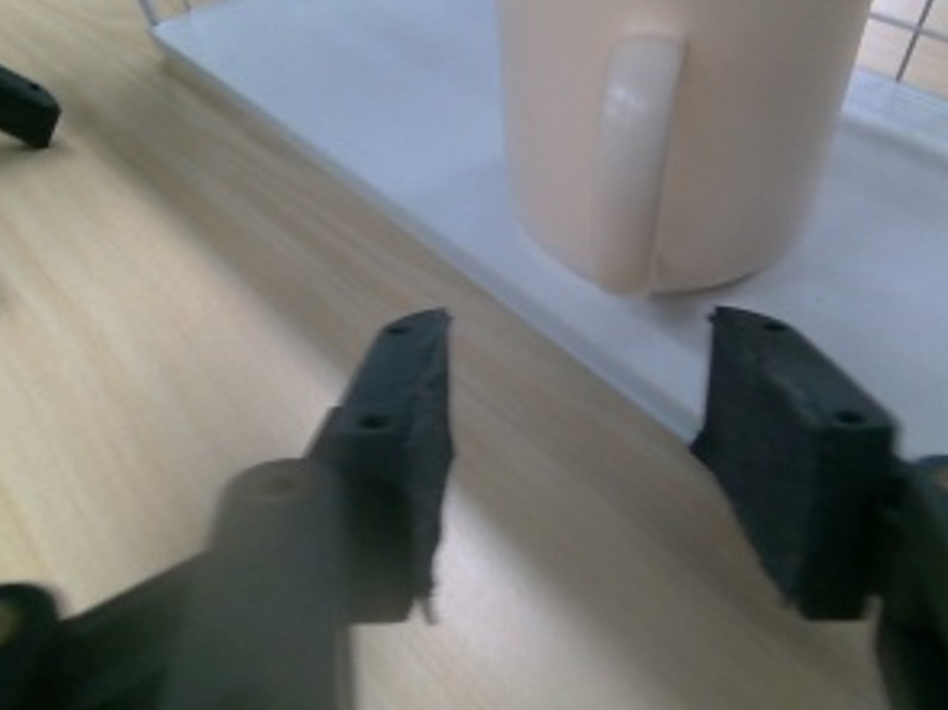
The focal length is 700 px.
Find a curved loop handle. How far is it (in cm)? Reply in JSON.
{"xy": [646, 62], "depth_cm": 12.6}
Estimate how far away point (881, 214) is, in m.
0.200
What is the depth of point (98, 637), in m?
0.061
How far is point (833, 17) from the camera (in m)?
0.136
